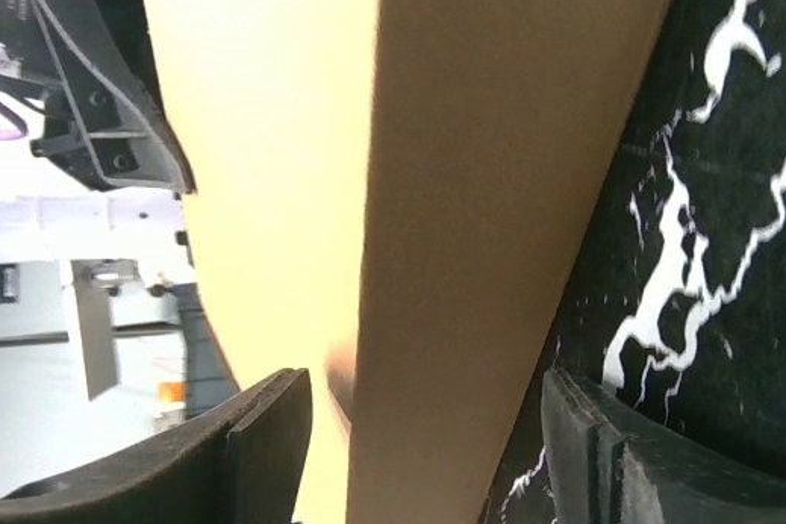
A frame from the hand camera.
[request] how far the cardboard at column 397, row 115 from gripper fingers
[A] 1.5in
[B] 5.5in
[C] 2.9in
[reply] [C]
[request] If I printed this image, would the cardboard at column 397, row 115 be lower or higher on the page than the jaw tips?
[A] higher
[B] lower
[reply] [A]
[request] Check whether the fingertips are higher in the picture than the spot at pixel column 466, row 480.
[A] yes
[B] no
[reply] [A]
